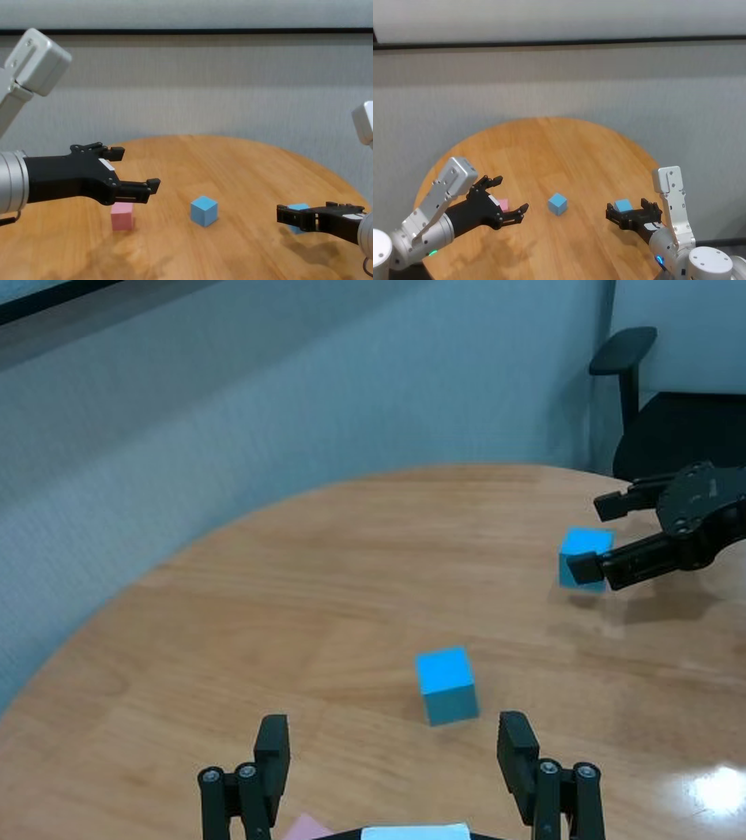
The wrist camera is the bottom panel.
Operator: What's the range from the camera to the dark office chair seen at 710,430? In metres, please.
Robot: 1.103 metres
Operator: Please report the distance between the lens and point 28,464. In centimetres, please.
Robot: 43.0 centimetres
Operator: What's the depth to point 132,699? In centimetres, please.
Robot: 39.0 centimetres
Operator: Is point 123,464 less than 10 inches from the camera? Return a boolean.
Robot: false
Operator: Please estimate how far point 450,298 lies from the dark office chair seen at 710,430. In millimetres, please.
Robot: 654 millimetres
